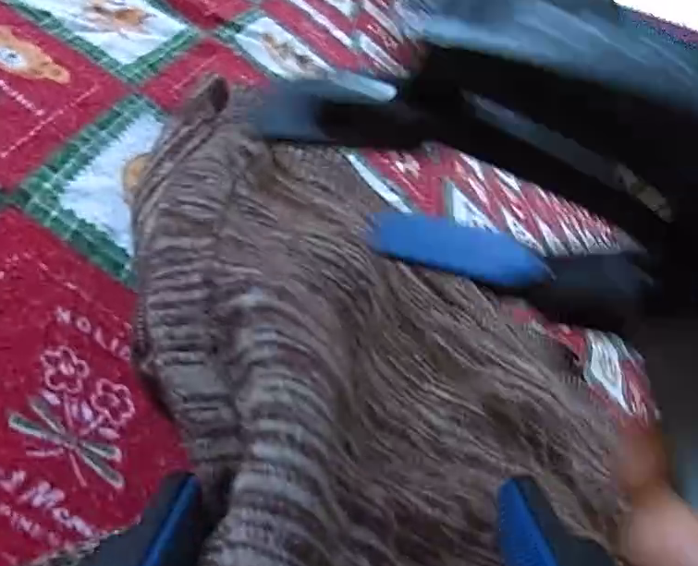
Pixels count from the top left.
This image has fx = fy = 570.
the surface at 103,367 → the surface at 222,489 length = 4.3 cm
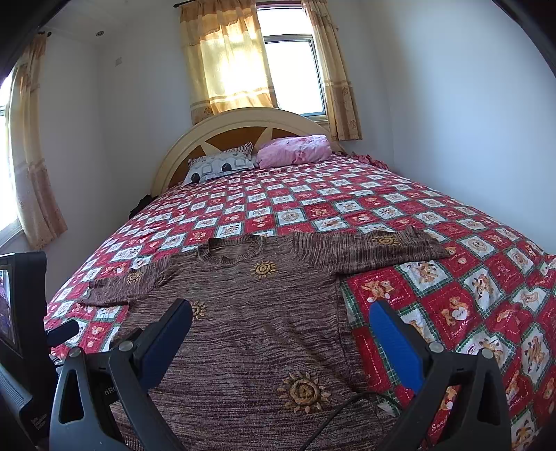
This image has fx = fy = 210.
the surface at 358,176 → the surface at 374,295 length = 80.9 cm
